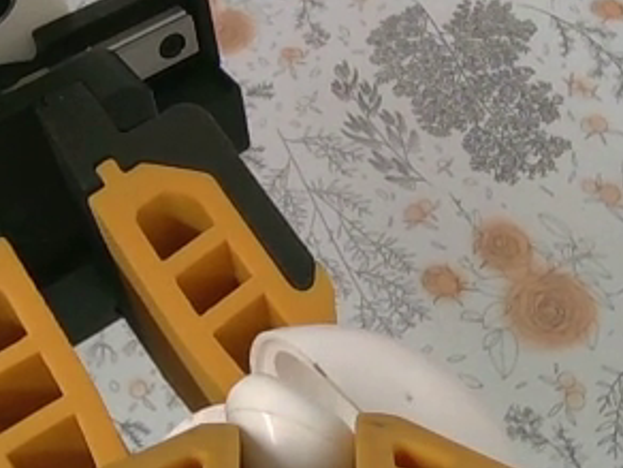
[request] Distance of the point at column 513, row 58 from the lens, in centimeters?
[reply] 52.4
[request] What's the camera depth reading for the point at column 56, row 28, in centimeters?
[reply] 15.9
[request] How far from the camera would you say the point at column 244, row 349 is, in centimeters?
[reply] 13.6
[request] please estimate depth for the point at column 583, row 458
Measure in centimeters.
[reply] 40.3
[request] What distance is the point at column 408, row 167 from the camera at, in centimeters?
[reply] 49.5
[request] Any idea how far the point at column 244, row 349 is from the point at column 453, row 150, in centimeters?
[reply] 37.9
